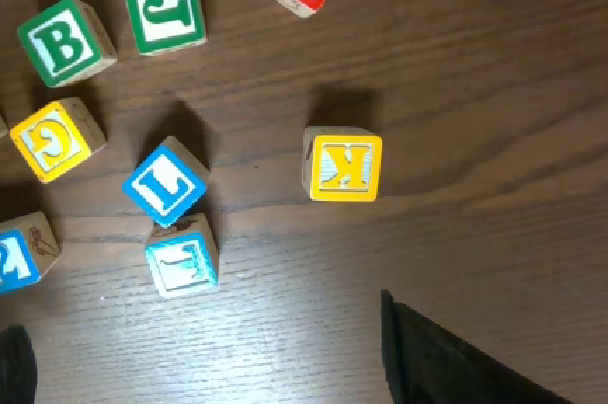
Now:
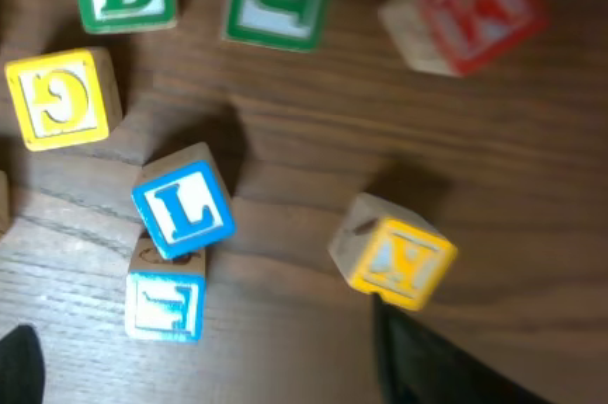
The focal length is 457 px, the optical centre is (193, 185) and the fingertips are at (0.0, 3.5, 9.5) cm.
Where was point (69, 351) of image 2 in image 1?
[138, 336]
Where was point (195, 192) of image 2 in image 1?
[166, 170]
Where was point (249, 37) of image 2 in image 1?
[156, 48]
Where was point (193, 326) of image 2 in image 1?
[208, 273]
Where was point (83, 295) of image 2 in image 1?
[131, 286]
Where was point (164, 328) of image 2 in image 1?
[188, 283]
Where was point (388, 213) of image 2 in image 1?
[318, 133]
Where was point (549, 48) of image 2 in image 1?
out of view
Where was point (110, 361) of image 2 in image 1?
[171, 334]
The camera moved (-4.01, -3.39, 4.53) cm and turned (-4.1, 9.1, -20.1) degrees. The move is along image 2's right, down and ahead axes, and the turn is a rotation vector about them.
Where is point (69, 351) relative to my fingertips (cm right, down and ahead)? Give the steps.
Match in image 1: (138, 336)
Lens distortion: small
Corrected for the turn = (138, 336) rotated by (4.1, -9.1, 20.1) degrees = (21, 265)
Disparity in y = 265 - 351 = -86 px
Pixels from centre = 265 - 185 = 80 px
Depth = (focal length · move down - pixels from centre · move ahead) / disparity = (457 · (-3.39) - 80 · 4.53) / (-86) = (-1549.23 - 362.4) / (-86) = -1911.63 / (-86) = 22.2 cm
Right of the camera = (x - centre x) · depth / focal length = (69 - 193) · 22.2 / 457 = -6.0 cm
Down from the camera = (y - centre y) · depth / focal length = (351 - 185) · 22.2 / 457 = 8.1 cm
From the fingertips = (right, down, depth) - fingertips = (-6.0, 8.1, 22.2) - (0.0, 3.5, 9.5) = (-6.0, 4.6, 12.7) cm
Between the fingers? no
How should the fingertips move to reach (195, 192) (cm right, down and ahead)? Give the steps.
Match in image 1: (166, 170)
Lens distortion: small
Corrected for the turn = (166, 170) rotated by (4.1, -9.1, 20.1) degrees = (106, 116)
Disparity in x = 106 - 195 = -89 px
Pixels from centre = 106 - 193 = -87 px
Depth = (focal length · move right - pixels from centre · move ahead) / disparity = (457 · (-4.01) - (-87) · 4.53) / (-89) = (-1832.57 - (-394.11)) / (-89) = -1438.46 / (-89) = 16.2 cm
Right of the camera = (x - centre x) · depth / focal length = (195 - 193) · 16.2 / 457 = 0.1 cm
Down from the camera = (y - centre y) · depth / focal length = (192 - 185) · 16.2 / 457 = 0.2 cm
From the fingertips = (right, down, depth) - fingertips = (0.1, 0.2, 16.2) - (0.0, 3.5, 9.5) = (0.1, -3.3, 6.7) cm
Between the fingers? no
